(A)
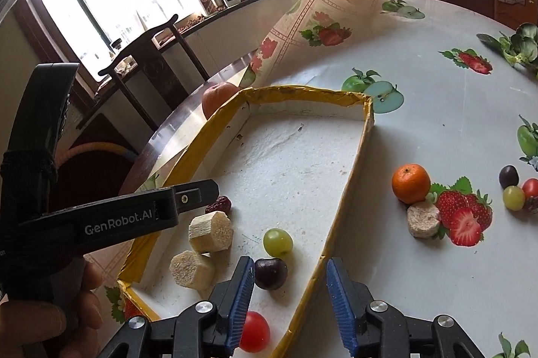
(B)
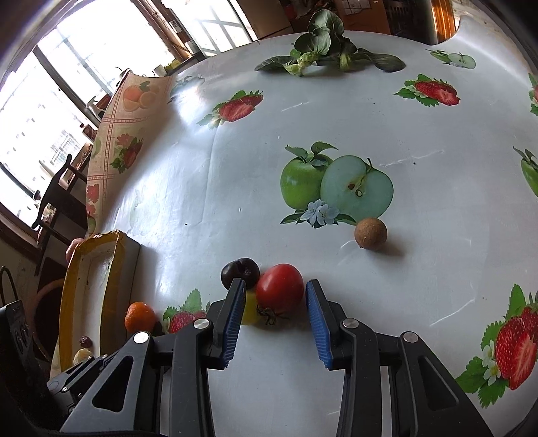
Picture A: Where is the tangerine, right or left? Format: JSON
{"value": "right"}

